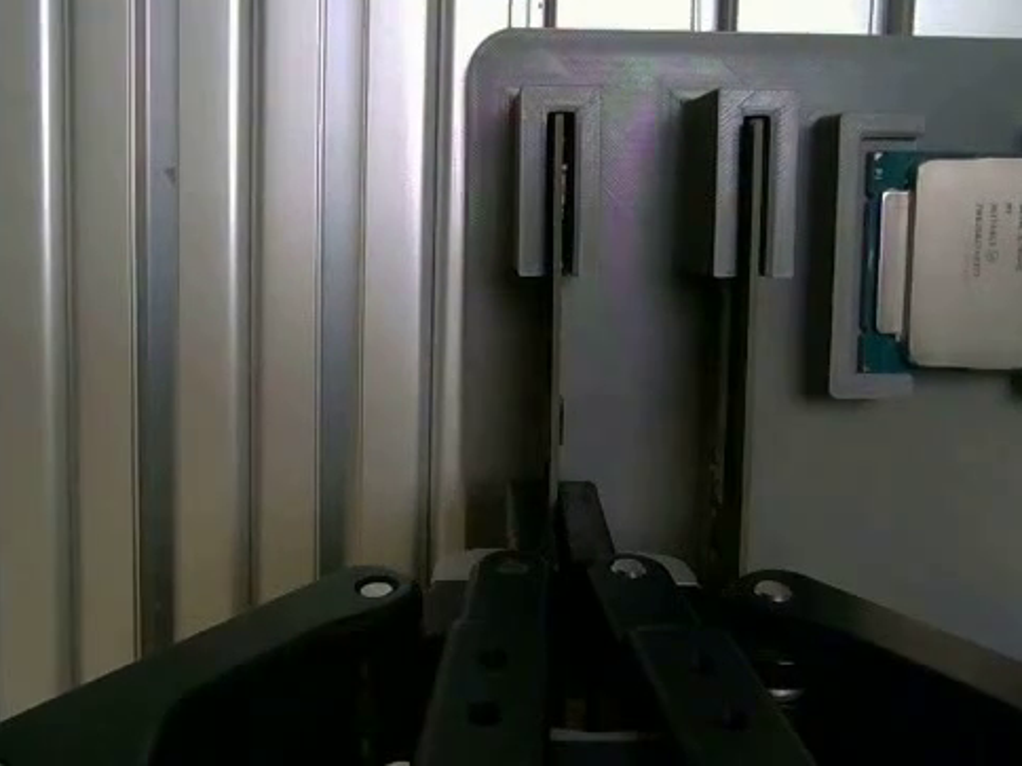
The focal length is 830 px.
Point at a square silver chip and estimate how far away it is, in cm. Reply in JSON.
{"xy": [1004, 226], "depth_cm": 16.3}
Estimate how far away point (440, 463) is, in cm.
18.3
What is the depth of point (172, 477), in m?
0.183
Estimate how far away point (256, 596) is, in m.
0.184
